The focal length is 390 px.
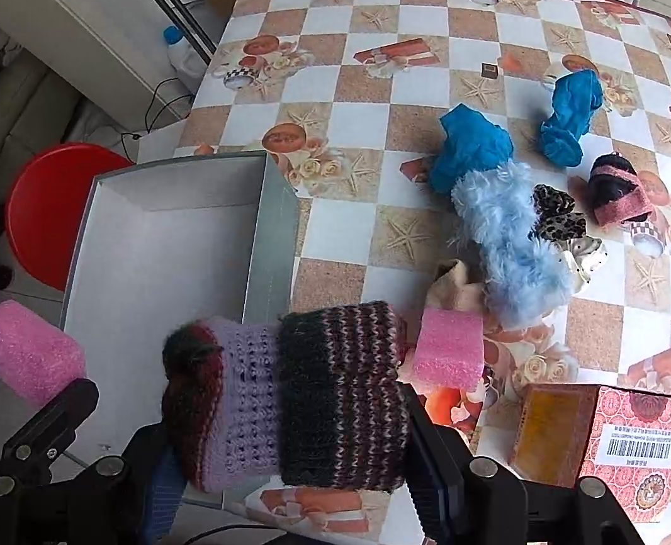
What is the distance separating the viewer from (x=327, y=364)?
0.095 meters

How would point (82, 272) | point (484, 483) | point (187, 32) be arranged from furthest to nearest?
point (187, 32) → point (82, 272) → point (484, 483)

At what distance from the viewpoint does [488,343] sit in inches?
12.80

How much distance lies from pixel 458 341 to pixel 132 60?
1145 millimetres

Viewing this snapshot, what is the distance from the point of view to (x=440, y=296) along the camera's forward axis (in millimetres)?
300

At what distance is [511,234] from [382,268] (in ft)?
0.423

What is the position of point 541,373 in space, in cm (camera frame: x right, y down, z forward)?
(18.9, 8.8, 30.8)

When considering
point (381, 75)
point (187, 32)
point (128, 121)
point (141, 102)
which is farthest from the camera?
point (128, 121)

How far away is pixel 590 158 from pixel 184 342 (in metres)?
0.431

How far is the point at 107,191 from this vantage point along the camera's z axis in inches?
14.33

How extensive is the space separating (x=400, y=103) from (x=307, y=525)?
0.446 m

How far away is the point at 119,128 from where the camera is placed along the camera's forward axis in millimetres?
1251

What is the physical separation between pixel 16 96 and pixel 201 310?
1156 millimetres

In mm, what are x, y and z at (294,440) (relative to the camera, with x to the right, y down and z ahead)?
(-10, 42, 90)

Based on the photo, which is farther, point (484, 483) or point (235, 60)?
point (235, 60)

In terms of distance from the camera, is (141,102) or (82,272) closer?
(82,272)

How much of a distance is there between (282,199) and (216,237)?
0.342 ft

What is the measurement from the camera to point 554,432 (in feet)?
0.690

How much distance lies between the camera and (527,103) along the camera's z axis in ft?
1.224

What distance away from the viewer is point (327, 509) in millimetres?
306

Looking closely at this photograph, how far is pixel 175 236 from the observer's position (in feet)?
1.360

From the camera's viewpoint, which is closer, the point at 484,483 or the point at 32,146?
the point at 484,483

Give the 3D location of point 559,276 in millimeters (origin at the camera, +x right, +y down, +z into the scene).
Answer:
(161, 1, 245)
